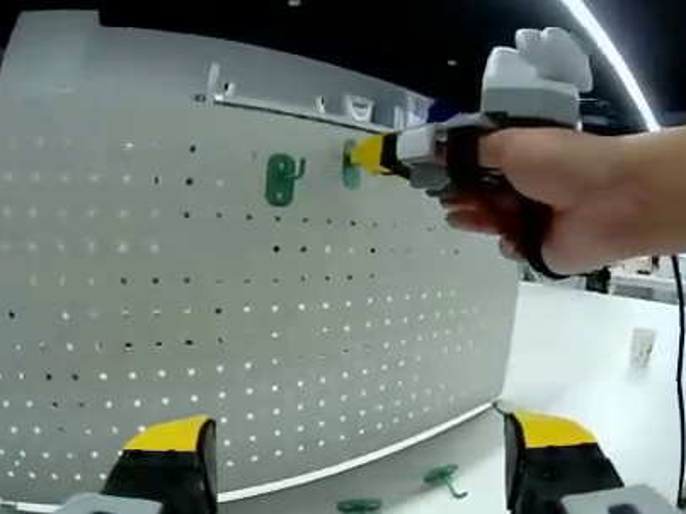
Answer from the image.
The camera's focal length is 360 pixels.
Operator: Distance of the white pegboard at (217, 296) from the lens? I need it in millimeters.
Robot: 282 millimeters
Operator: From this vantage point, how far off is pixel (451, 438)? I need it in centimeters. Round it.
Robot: 44 centimeters
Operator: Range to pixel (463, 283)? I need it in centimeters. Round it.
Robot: 44 centimeters
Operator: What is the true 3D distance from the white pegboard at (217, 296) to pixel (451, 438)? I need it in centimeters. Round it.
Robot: 37 centimeters
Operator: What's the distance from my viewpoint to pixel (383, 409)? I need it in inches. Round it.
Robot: 15 inches
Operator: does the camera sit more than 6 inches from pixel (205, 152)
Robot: yes
